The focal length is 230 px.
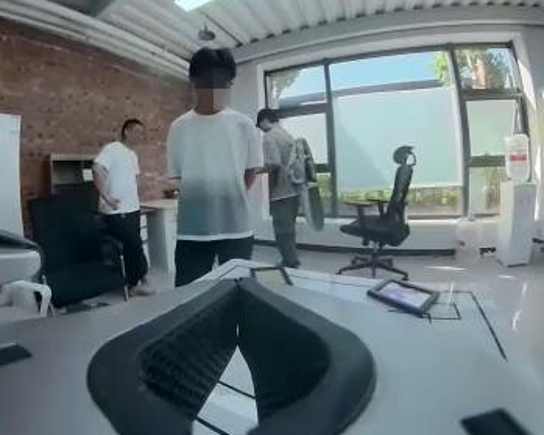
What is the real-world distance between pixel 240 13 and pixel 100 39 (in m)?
1.586

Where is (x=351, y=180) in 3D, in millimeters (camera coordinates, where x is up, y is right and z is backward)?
(475, 1071, -3127)

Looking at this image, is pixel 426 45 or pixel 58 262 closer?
pixel 58 262

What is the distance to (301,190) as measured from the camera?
208.6 cm

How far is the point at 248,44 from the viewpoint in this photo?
9.052 ft

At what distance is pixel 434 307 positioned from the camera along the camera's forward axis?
1.720 feet

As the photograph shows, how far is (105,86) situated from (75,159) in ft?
3.015

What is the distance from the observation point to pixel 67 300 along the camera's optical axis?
1056mm

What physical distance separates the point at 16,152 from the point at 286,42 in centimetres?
313.8

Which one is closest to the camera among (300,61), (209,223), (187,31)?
(209,223)

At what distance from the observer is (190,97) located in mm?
3245

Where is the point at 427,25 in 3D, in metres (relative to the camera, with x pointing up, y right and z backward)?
(2.122, 1.963, -2.026)

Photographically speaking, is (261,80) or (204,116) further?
(261,80)

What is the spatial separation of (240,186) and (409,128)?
8.950ft

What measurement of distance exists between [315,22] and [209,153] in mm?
2683

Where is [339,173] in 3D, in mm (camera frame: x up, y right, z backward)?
(567, 914, -3159)

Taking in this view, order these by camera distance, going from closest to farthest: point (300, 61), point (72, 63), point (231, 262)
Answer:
1. point (231, 262)
2. point (72, 63)
3. point (300, 61)

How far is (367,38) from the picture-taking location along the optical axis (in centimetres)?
235.2

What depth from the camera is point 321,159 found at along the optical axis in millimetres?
3190

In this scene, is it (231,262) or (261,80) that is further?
(261,80)

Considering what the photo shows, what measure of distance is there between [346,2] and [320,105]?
4.447 feet

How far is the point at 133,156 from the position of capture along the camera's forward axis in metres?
1.783

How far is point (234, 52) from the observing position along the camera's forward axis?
285.6 cm
